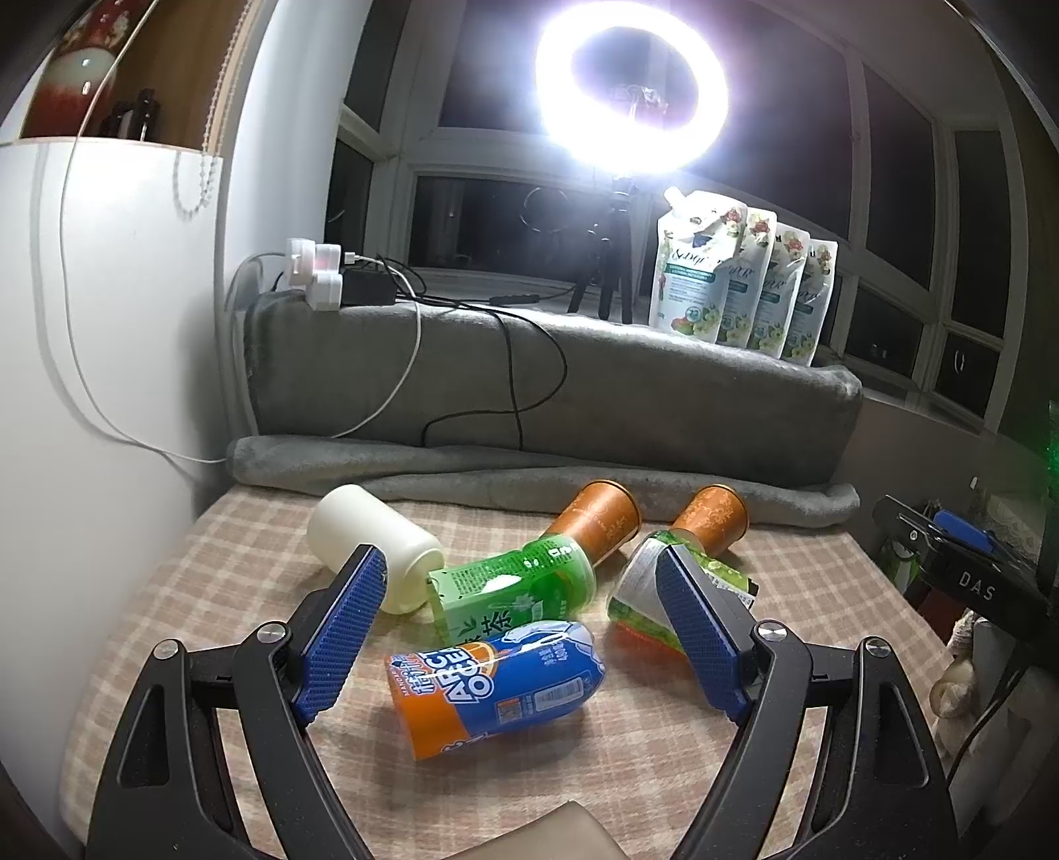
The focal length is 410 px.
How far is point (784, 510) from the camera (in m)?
0.43
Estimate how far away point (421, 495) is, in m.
0.42
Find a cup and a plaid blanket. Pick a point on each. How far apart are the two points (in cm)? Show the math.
Cup: pixel (601, 518), depth ~ 34.4 cm
Plaid blanket: pixel (641, 753), depth ~ 19.5 cm
Offset across the image ~ 13.3 cm
Depth offset = 34.4 - 19.5 = 14.9 cm
Total distance = sqrt(offset across the image**2 + depth offset**2) = sqrt(13.3**2 + 14.9**2) = 20.0 cm
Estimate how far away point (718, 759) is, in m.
0.18
